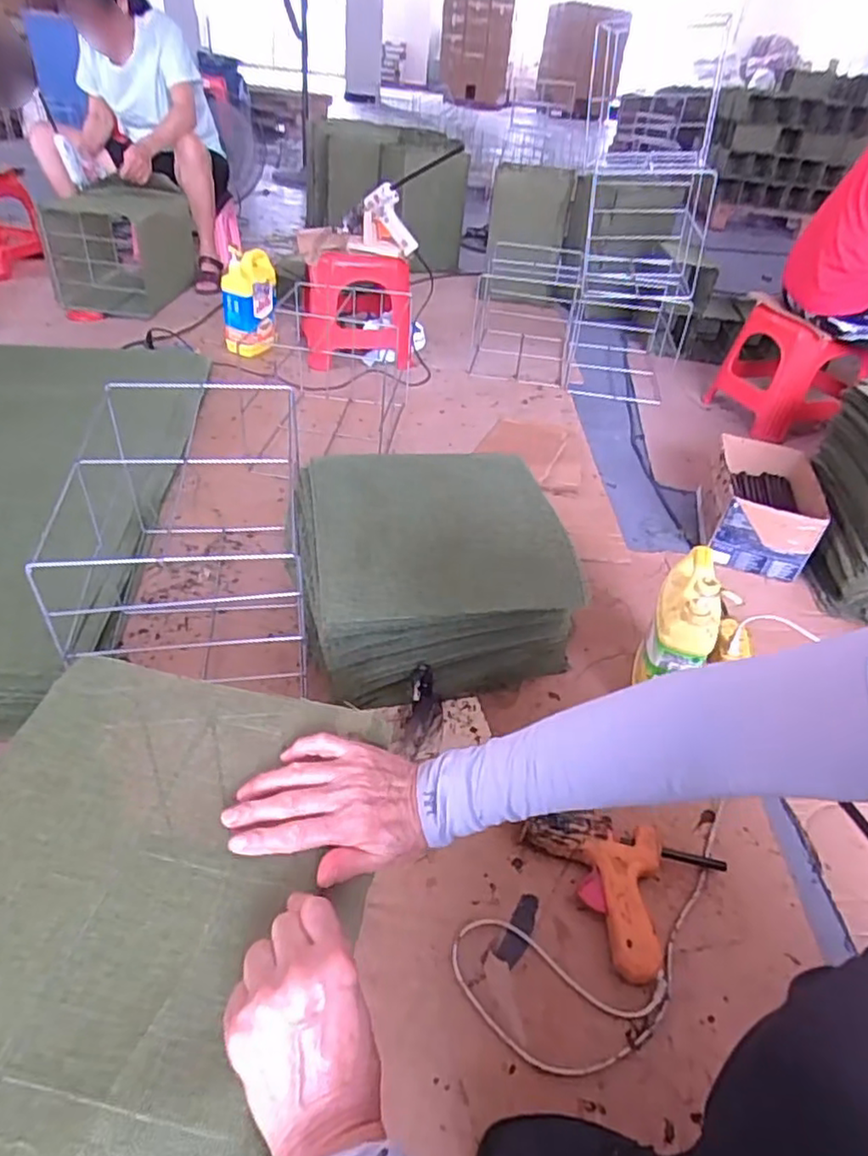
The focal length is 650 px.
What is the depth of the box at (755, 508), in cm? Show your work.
Edges: (764, 442), (764, 578)
Real size ≈ 26.8 cm
Size in pixels = 578 − 442 = 136 px
Distance = focal length × real size / size in pixels = 650 × 26.8 / 136 = 128.1 cm
